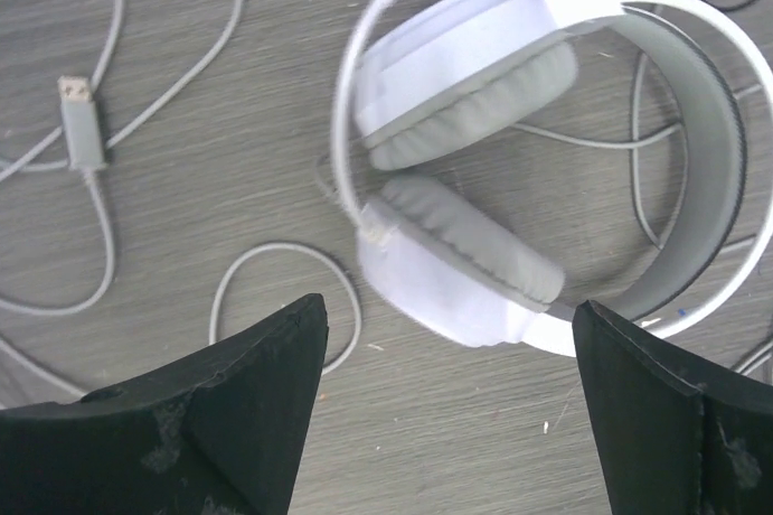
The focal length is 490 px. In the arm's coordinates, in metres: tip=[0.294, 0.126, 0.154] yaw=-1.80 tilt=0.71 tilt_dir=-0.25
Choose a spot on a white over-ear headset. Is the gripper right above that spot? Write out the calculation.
White over-ear headset: pixel (472, 64)
Going straight down, the gripper lands at: (448, 279)
Error right in the picture ≈ 0.009 m
Error up in the picture ≈ 0.080 m
Picture right, in the arm's axes = (cos(yaw), sin(yaw)) = (cos(-1.80), sin(-1.80)) = (-0.227, -0.974)
Picture up, in the arm's axes = (-sin(yaw), cos(yaw)) = (0.974, -0.227)
Move = error right * picture right + error up * picture up = 0.009 * (-0.227, -0.974) + 0.080 * (0.974, -0.227) = (0.076, -0.027) m
New position = tip + move = (0.294, 0.126) + (0.076, -0.027) = (0.370, 0.099) m
Length of the move = sqrt(0.076^2 + (-0.027)^2) = 0.081 m
Lined up (within 0.02 m)? 0.081 >= 0.02, so no
